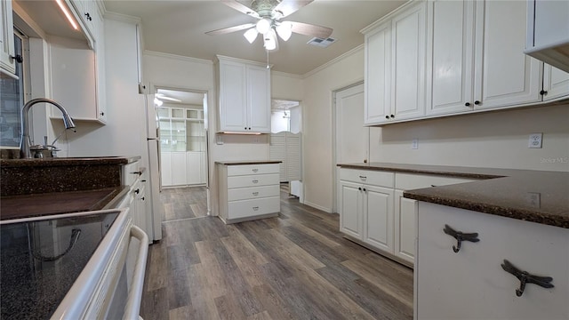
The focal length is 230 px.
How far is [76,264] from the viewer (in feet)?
1.46

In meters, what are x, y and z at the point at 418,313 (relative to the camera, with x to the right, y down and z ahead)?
(0.52, 0.60, 0.90)

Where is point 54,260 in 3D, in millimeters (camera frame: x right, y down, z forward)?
(-458, 199, 463)

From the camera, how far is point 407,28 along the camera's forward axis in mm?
2236

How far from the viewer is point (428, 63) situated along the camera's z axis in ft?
6.86

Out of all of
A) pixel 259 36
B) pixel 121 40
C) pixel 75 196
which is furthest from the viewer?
pixel 259 36

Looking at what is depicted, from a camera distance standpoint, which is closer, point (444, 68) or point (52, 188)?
point (52, 188)

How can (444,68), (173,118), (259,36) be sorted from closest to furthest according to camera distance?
(444,68) → (259,36) → (173,118)

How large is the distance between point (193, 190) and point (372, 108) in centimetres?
483

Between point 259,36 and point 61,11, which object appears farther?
point 259,36

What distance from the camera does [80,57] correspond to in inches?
78.3

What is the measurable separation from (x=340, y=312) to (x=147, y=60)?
12.4ft

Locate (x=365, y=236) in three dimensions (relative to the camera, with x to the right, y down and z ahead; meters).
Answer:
(0.84, 0.79, 2.39)

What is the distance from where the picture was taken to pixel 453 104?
1.93 metres

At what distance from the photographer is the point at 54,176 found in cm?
116

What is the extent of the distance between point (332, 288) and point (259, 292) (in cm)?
55

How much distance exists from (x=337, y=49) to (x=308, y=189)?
242 cm

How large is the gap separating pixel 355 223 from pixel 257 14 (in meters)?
2.24

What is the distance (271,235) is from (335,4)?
8.50 feet

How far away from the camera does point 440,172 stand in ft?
5.73

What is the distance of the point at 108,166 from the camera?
51.4 inches

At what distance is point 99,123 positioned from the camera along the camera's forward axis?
7.39 feet
